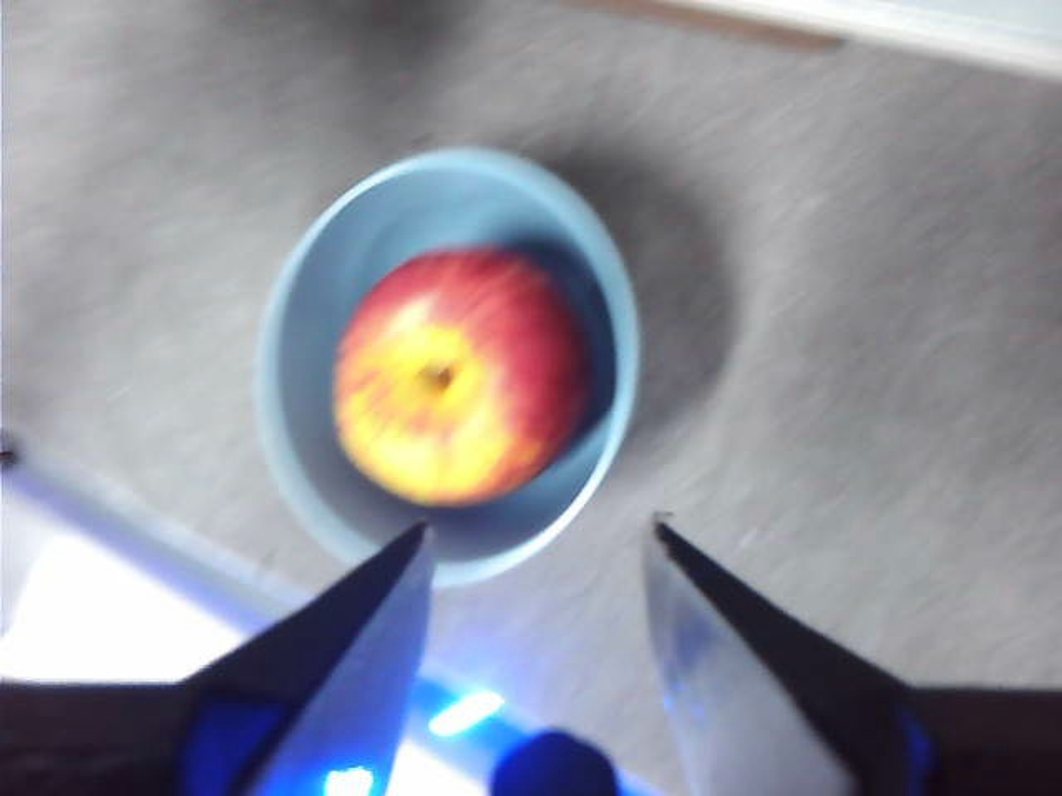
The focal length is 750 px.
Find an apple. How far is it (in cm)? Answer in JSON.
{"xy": [462, 393], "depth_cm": 19.9}
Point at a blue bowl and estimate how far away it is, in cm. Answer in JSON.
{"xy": [452, 198], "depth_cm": 22.5}
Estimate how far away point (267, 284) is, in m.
0.311
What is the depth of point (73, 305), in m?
0.357
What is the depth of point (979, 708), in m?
0.055
